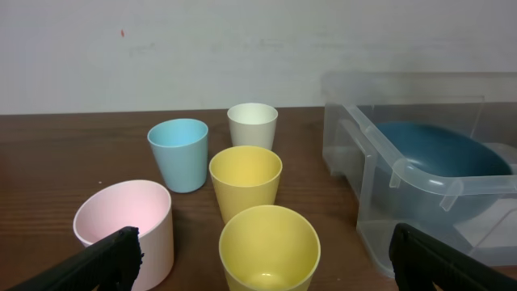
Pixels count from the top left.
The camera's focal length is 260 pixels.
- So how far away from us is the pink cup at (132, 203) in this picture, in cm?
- 25.8 cm
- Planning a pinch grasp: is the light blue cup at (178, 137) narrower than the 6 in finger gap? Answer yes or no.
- yes
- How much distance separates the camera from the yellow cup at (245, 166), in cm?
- 31.8 cm
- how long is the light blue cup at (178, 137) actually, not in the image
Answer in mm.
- 99 mm
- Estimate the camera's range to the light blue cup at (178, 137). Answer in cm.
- 36.4 cm
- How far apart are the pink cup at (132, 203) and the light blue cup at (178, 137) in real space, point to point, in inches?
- 5.0 in
